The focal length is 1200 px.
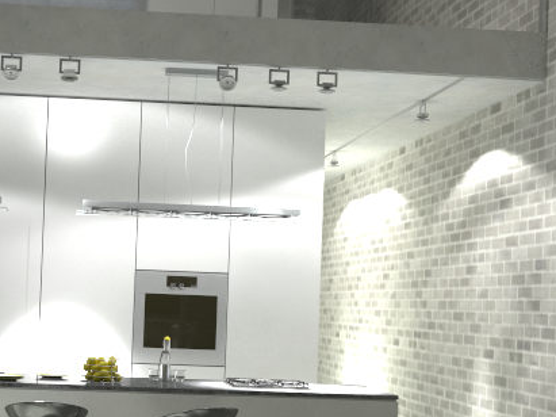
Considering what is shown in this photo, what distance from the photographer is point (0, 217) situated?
8762 mm

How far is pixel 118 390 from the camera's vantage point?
22.8 ft

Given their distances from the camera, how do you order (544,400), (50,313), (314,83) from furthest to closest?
(50,313), (314,83), (544,400)

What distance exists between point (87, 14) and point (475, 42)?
97.5 inches

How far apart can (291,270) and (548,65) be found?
2422mm

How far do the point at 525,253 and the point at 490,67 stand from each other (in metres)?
1.25

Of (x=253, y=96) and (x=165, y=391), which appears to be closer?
(x=165, y=391)

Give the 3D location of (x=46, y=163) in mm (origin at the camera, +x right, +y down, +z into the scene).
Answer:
(-1722, -341, 8851)

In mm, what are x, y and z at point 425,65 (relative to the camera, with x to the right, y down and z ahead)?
(926, -902, 7824)

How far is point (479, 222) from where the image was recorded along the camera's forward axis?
904 cm

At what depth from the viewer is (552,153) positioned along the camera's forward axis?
7769 millimetres

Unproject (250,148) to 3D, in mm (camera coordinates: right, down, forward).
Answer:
(-209, -452, 9119)

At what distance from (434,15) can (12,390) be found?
17.5 feet

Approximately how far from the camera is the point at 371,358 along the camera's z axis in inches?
470

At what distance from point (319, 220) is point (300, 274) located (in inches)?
17.1

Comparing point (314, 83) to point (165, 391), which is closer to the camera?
point (165, 391)

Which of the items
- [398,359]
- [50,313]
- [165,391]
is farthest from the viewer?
[398,359]

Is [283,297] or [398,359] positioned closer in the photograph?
[283,297]

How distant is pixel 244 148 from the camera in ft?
29.9

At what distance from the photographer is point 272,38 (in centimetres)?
767

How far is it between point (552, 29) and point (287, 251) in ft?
8.25

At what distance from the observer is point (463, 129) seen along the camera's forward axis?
375 inches

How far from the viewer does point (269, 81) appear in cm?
767
